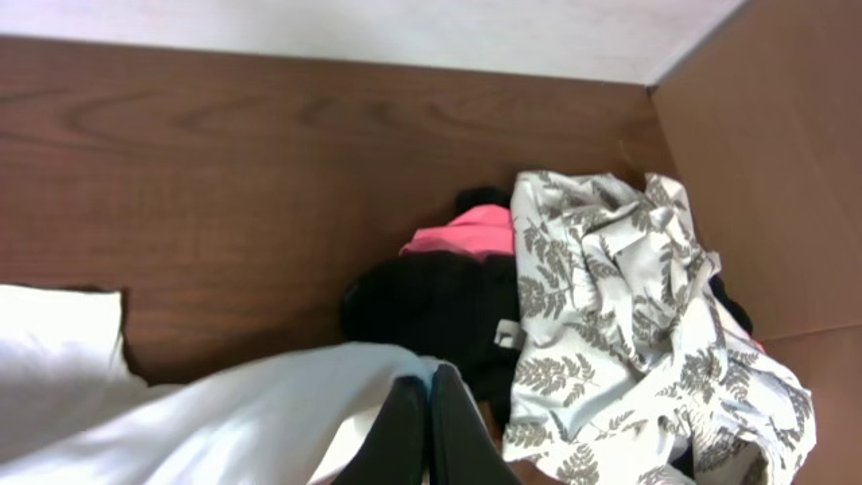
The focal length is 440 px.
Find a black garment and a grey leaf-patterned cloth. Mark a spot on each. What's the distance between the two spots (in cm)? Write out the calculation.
Black garment: pixel (428, 302), depth ~ 42.8 cm
Grey leaf-patterned cloth: pixel (648, 379), depth ~ 40.1 cm
Gap across the image ~ 21.3 cm
Depth gap = 42.8 - 40.1 = 2.7 cm
Distance = sqrt(gap across the image**2 + depth gap**2) = sqrt(21.3**2 + 2.7**2) = 21.5 cm
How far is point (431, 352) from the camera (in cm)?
41.8
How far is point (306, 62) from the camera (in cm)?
56.6
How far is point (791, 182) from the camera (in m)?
0.52
